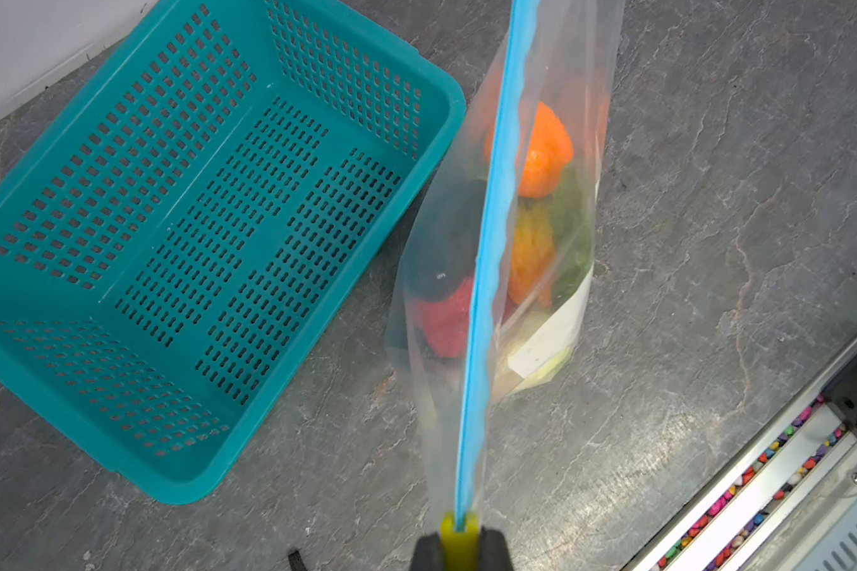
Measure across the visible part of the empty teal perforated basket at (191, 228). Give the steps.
Real size ~ 35.9 cm
Edges: (44, 418), (340, 2)
Apparent size = sqrt((340 - 44)**2 + (418 - 2)**2) = 511 px
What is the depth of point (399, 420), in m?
0.388
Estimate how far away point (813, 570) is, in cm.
36.7
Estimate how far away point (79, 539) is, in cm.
37.0
